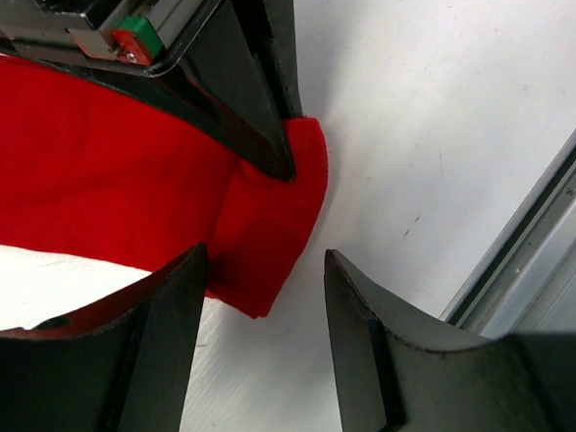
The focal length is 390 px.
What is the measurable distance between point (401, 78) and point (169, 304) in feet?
0.468

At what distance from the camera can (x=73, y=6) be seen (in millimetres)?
68

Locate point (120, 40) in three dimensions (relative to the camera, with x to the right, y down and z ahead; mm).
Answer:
(-33, -35, 74)

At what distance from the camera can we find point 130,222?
170mm

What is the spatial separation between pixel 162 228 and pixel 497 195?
0.151 meters

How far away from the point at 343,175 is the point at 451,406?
0.442 ft

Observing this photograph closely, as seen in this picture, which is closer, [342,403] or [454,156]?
[342,403]

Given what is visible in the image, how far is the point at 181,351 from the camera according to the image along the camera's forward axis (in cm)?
11.3

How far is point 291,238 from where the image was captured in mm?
164

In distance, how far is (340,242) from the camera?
0.573 feet

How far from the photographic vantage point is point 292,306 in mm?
174

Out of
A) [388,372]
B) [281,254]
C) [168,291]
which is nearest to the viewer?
[388,372]

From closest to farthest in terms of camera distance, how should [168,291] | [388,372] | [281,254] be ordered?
[388,372] → [168,291] → [281,254]

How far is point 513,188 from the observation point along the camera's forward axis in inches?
6.85

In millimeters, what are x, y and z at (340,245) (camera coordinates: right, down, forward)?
(24, 13, 175)

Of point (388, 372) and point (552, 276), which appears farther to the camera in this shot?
point (552, 276)

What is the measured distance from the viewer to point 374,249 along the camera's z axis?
0.174 m

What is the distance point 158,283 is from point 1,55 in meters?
0.148

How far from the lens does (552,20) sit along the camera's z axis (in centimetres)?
17.6

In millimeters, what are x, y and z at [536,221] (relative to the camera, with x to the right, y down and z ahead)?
(112, 2, 174)

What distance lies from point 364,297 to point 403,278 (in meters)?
0.086

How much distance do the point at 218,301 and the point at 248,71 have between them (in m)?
0.107
